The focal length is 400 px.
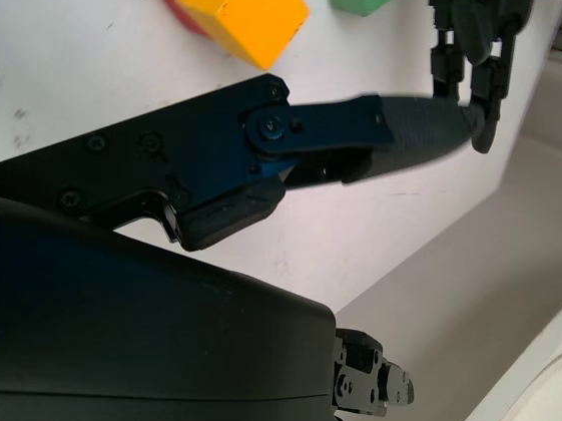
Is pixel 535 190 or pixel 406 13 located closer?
pixel 406 13

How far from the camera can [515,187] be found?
125.9cm

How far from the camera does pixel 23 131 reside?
10.52 inches

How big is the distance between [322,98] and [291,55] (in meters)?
0.067

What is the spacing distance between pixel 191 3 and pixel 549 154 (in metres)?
1.535

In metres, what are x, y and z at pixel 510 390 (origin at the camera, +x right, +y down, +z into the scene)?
(0.395, 0.311, 0.652)

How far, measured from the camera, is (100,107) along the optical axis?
11.32 inches

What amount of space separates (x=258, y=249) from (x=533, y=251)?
956mm

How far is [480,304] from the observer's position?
0.991 metres

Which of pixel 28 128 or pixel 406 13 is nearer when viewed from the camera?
pixel 28 128

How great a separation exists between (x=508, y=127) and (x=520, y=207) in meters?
0.556

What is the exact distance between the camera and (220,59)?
324mm

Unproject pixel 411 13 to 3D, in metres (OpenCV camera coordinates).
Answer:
(0.145, -0.219, 0.428)

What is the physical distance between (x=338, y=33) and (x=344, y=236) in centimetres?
30.4

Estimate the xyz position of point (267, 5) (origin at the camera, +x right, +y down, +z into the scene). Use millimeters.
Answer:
(-7, -112, 216)

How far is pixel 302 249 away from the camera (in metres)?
0.545

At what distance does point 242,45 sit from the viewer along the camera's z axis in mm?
222

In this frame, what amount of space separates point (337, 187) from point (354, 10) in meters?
0.233

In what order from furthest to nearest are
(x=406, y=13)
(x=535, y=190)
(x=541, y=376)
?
(x=535, y=190) → (x=541, y=376) → (x=406, y=13)

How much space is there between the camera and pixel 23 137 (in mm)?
269

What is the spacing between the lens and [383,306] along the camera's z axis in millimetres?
1007

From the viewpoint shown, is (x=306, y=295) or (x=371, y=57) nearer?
(x=371, y=57)

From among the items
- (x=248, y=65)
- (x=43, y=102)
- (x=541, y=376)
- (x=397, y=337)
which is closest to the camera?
(x=43, y=102)
